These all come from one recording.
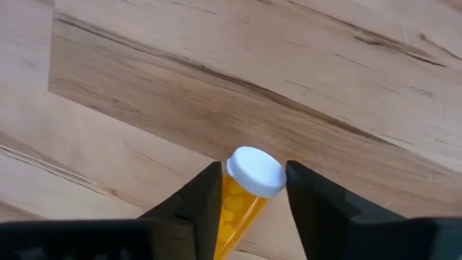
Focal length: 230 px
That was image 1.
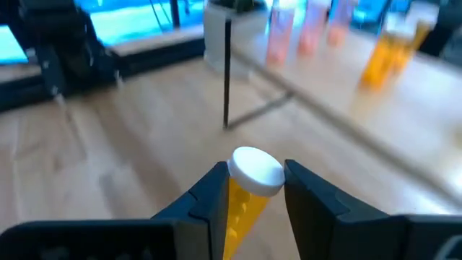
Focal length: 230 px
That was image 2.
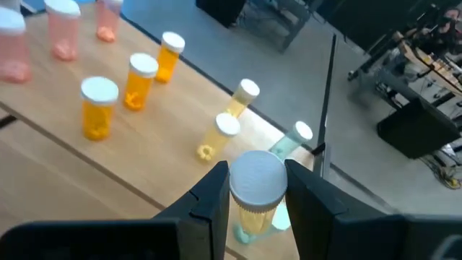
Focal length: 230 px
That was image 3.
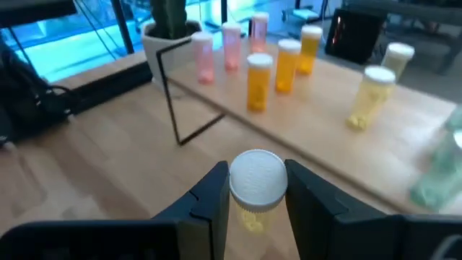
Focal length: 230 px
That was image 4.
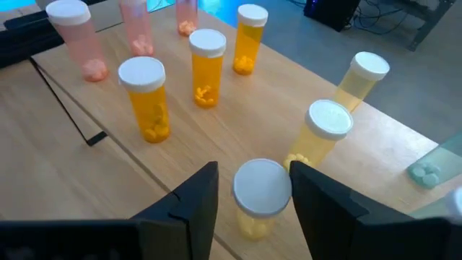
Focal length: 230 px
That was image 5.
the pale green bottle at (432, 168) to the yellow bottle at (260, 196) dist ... 16.3 cm
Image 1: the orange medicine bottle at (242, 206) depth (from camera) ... 10.6 cm
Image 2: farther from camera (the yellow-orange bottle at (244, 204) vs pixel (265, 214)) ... pixel (265, 214)
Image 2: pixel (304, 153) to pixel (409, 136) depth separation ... 17.4 cm
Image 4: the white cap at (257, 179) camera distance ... 9.6 cm
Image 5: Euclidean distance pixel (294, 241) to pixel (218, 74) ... 13.2 cm
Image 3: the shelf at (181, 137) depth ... 27.2 cm
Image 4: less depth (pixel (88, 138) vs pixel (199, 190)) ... pixel (199, 190)
